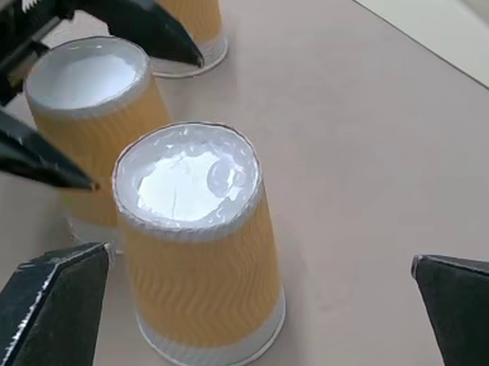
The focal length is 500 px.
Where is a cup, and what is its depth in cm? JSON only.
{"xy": [201, 261], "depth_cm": 17.7}
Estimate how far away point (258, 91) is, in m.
0.342
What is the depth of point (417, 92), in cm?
33.5
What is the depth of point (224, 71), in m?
0.359
